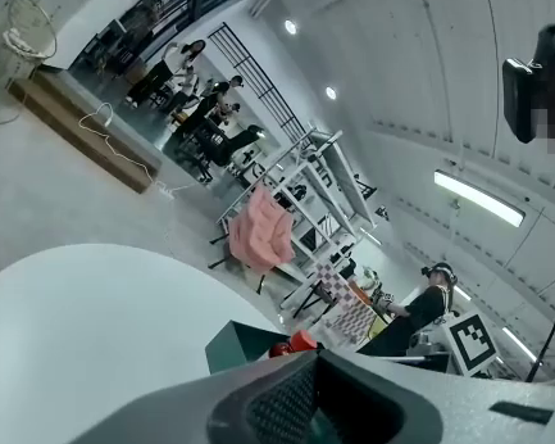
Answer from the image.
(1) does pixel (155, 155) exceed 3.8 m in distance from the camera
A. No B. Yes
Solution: A
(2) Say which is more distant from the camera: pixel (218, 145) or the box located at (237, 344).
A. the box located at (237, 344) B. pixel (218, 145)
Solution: B
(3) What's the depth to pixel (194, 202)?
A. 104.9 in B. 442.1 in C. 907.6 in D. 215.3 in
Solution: A
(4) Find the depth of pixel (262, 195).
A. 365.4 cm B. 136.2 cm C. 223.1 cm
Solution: C
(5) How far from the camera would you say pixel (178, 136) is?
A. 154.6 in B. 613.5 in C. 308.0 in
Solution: A
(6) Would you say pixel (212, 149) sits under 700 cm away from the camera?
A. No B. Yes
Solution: B
